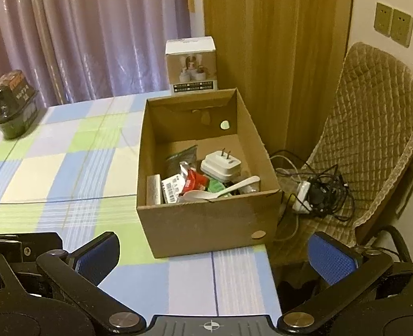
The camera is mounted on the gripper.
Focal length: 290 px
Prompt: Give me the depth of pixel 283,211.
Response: 92.4 cm

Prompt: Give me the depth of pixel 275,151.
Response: 118.9 cm

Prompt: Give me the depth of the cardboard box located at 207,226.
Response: 45.1 cm

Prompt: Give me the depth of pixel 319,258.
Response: 11.5 cm

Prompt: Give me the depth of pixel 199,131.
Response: 72.9 cm

